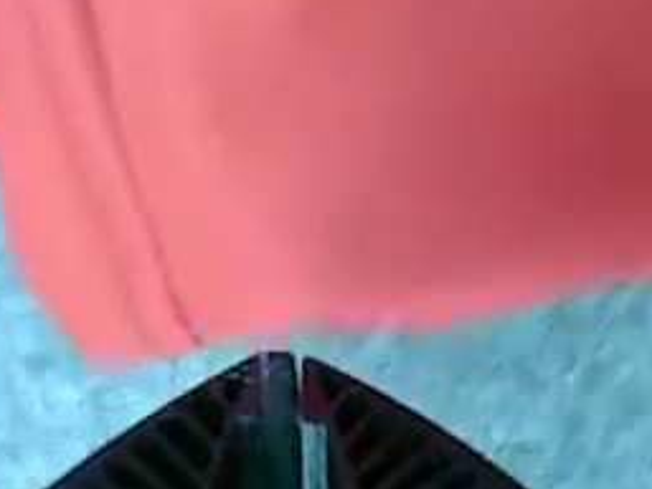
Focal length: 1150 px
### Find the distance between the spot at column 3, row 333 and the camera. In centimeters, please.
17cm

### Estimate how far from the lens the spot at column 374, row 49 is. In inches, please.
6in

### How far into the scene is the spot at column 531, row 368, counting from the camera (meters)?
0.18m

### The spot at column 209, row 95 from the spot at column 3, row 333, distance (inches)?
2in

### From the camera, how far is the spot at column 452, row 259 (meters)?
0.17m

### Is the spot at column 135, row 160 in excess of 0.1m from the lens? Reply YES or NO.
YES

